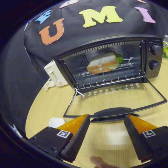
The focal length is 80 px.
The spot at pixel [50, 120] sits 0.20 m from the camera.
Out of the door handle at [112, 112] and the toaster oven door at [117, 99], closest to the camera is the door handle.
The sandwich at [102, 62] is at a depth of 0.24 m.
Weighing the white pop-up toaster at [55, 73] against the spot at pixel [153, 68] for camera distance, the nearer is the spot at pixel [153, 68].
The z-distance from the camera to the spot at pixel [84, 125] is 0.11 m.
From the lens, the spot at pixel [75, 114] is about 0.23 m away.
